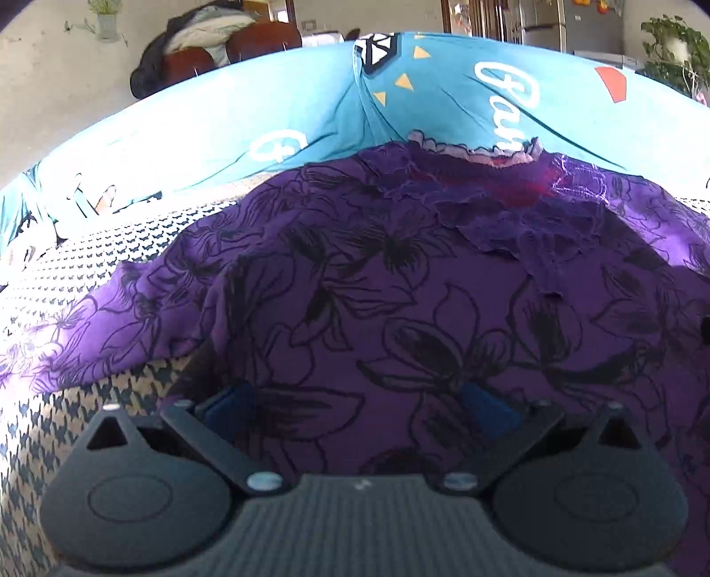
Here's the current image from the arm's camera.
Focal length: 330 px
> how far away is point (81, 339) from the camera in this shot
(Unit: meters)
Roughly 0.200 meters.
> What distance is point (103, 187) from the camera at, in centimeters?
It's about 39.8 centimeters away.
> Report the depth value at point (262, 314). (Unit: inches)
6.5 inches from the camera.
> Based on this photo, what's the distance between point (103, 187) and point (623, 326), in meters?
Around 0.670 meters, point to point.
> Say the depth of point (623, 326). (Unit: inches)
Roughly 5.9 inches.
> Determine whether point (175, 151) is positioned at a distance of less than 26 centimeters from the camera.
No
